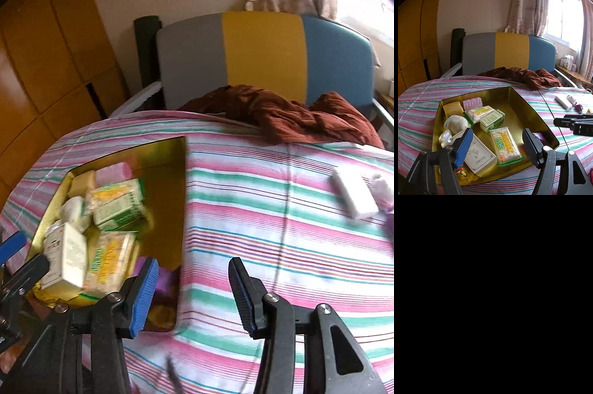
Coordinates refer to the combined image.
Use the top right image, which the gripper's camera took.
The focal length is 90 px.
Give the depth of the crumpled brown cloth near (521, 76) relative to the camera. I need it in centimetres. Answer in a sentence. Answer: Seen from the camera, the crumpled brown cloth near (521, 76) lies at a depth of 45.4 cm.
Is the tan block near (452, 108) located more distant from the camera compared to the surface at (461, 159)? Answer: yes
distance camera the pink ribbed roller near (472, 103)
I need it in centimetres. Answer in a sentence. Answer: Along the camera's viewing axis, the pink ribbed roller near (472, 103) is 29.9 cm out.
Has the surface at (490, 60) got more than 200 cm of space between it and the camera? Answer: no
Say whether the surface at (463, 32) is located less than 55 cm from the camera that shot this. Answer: no
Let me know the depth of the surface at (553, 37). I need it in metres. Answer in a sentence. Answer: The surface at (553, 37) has a depth from the camera of 0.977 m.
